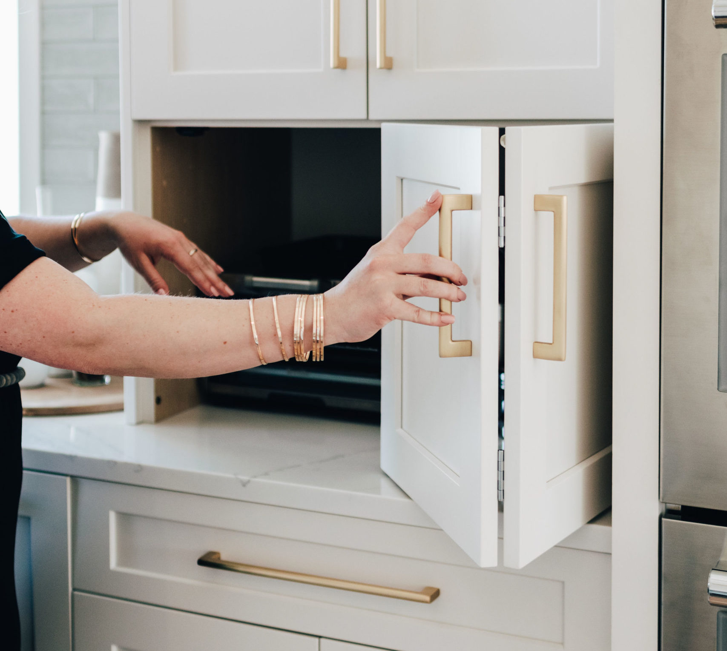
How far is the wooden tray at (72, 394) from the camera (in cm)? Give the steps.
Edge pixels: (21, 397), (123, 395)
True size ≈ 15.8 cm
Size in the image = √((123 - 21)² + (397 - 395)²) = 102 px
Focal length ≈ 1680 px
Depth = focal length · true size / size in the image = 1680 · 15.8 / 102 = 260.2 cm
